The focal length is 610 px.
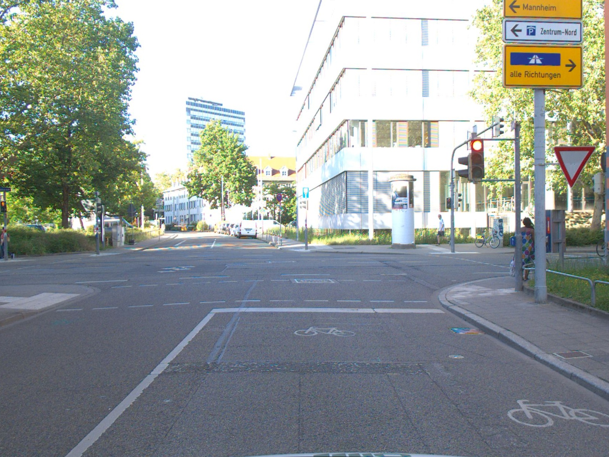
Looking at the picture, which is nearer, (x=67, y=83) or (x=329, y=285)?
(x=329, y=285)

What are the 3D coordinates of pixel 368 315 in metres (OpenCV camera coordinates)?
(1.12, 1.45, 10.67)

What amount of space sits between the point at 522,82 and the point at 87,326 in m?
8.56

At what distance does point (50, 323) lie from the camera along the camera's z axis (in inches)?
425

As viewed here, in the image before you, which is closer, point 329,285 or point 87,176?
point 329,285

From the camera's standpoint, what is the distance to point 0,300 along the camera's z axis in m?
13.8

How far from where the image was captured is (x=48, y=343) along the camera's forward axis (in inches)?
351

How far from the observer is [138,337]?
29.2 ft

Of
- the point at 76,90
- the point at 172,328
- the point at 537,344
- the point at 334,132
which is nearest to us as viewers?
the point at 537,344

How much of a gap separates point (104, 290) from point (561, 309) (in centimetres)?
1141

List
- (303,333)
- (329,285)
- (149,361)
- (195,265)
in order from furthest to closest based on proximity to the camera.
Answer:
1. (195,265)
2. (329,285)
3. (303,333)
4. (149,361)

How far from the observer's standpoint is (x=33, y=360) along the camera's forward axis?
7815mm

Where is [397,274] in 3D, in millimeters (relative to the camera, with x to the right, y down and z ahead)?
(2813, 1332, 18546)

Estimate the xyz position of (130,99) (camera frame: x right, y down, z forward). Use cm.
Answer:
(-1004, -709, 3600)

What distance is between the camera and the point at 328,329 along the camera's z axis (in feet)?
30.3

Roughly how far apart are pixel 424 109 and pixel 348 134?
20.4 feet

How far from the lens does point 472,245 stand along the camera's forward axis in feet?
122

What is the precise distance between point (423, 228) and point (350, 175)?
799cm

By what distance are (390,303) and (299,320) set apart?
2852 millimetres

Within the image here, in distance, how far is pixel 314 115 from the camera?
6784 centimetres

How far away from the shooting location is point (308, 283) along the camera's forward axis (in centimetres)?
1575

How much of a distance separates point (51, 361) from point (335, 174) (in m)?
44.9

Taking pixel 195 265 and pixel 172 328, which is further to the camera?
pixel 195 265
